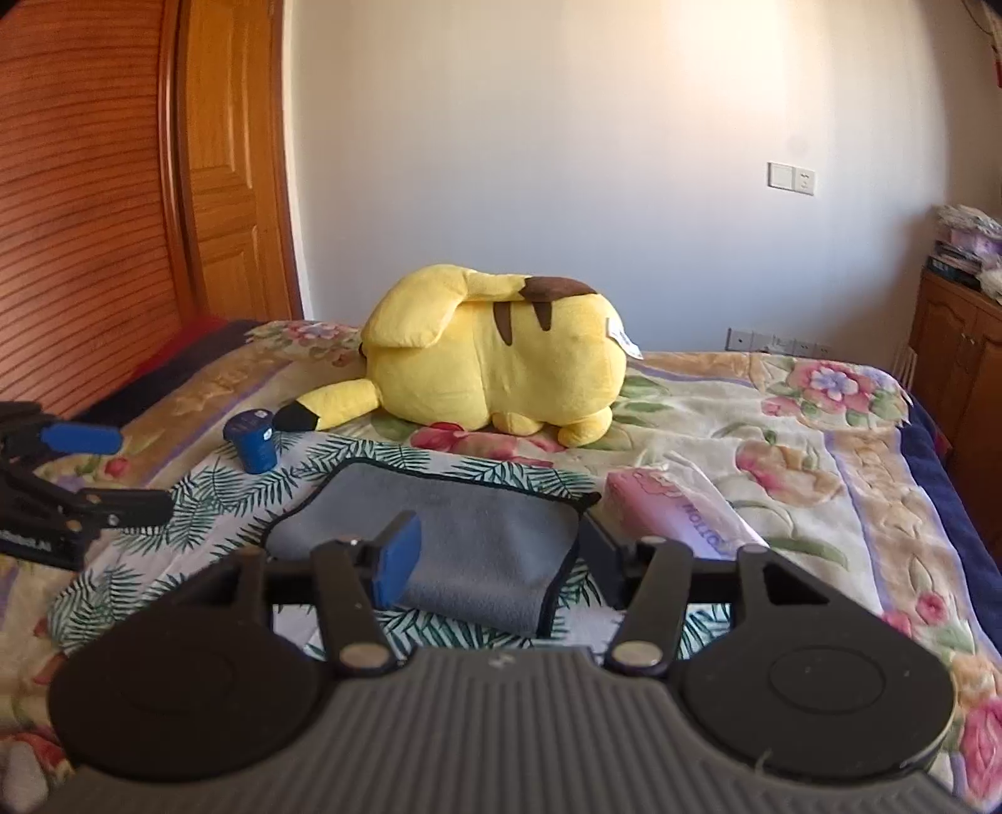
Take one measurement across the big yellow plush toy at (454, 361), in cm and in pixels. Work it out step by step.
Actual size ≈ 22.1 cm
Opposite edges: (451, 422), (460, 268)
Size in the image = sqrt((460 - 451)^2 + (422 - 268)^2) = 154 px
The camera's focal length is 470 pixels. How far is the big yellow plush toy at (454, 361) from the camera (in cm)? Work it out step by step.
Distance = focal length * actual size / size in the image = 470 * 22.1 / 154 = 67.4 cm
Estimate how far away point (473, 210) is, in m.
1.572
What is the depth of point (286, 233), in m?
1.719
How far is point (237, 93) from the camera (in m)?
1.254
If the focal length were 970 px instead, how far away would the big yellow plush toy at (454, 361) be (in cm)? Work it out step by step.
Distance = focal length * actual size / size in the image = 970 * 22.1 / 154 = 139.2 cm
